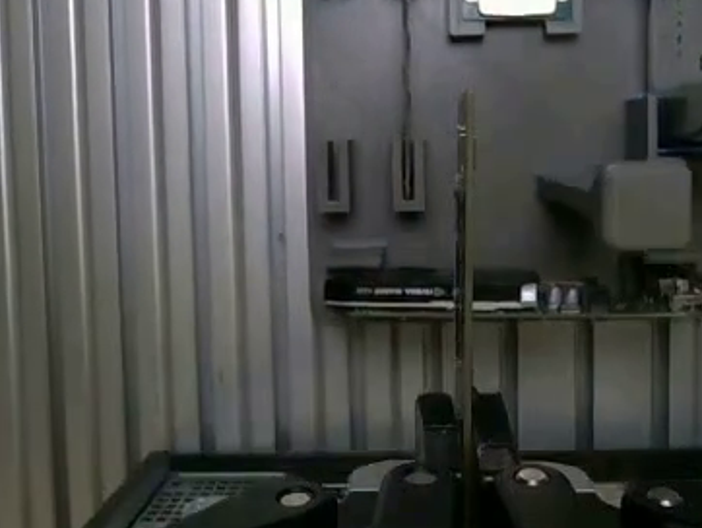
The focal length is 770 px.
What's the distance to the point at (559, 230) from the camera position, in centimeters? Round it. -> I'd estimate 38 cm.
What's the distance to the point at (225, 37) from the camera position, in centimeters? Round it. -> I'd estimate 39 cm.
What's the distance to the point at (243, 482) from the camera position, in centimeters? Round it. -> I'd estimate 40 cm.
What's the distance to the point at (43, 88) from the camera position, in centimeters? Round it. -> I'd estimate 40 cm.
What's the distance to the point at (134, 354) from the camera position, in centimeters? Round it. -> I'd estimate 41 cm.
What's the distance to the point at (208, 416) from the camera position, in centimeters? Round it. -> I'd estimate 41 cm.
